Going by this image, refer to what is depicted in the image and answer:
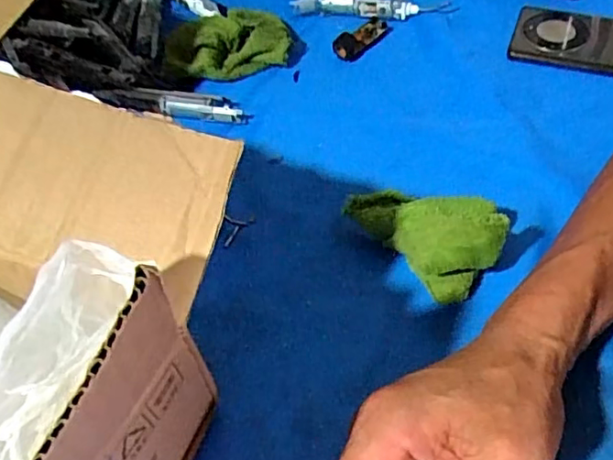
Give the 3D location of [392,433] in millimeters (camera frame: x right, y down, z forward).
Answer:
(35, 82, 224)

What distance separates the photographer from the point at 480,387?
9.02 inches

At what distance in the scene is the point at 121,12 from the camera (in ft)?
1.827

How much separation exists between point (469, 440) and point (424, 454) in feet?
0.064

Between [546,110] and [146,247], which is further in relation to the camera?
[546,110]

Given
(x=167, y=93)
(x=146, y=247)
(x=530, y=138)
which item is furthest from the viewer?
(x=167, y=93)

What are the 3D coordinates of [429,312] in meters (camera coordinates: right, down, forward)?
(0.075, 0.050, 0.335)

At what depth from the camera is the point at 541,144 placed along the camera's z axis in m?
0.401

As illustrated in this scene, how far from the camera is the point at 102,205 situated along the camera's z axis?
26.0cm

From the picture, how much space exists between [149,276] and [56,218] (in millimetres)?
118

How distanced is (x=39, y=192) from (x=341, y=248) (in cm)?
18.0

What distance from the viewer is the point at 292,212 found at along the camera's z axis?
15.71 inches

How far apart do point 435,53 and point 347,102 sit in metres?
0.093

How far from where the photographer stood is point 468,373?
0.783 ft

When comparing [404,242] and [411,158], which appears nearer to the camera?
[404,242]

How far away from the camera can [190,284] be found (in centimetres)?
24.3

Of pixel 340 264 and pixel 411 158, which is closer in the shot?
pixel 340 264

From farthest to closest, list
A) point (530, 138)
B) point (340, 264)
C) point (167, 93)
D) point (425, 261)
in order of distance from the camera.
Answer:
point (167, 93) → point (530, 138) → point (340, 264) → point (425, 261)

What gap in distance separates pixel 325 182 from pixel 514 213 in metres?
0.135

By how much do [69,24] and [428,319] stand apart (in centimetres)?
39.5

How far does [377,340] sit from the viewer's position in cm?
33.3

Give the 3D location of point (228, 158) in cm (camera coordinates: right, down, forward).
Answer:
(-3.1, -3.0, 24.7)

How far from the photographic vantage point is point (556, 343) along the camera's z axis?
24.8 centimetres
